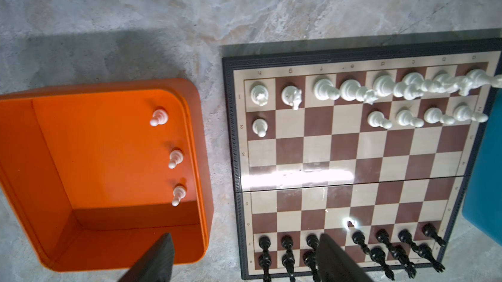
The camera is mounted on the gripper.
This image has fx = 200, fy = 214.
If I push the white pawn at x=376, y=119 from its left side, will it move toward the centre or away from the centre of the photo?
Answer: away from the centre
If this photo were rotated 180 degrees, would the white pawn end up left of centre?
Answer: yes
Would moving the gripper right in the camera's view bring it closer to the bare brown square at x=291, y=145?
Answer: yes
